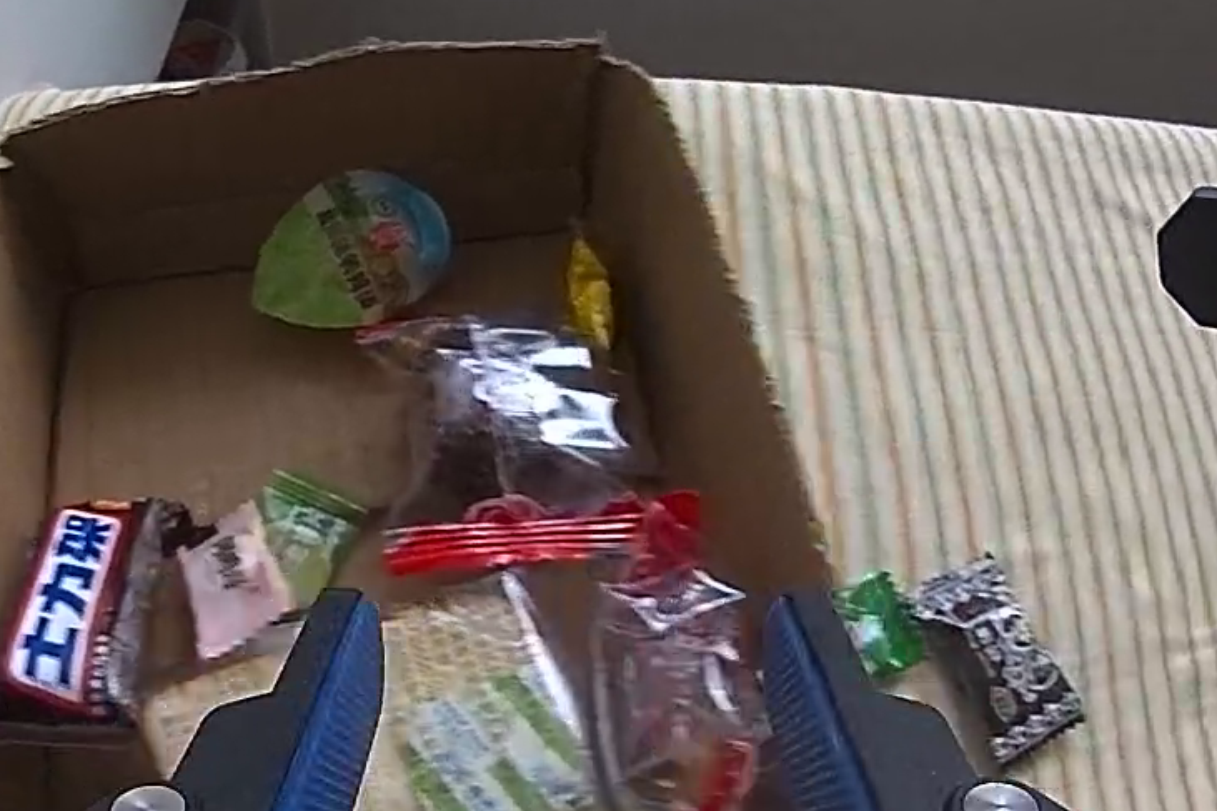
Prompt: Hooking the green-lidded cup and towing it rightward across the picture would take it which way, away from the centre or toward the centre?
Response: toward the centre

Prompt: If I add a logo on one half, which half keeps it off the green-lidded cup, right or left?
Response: right

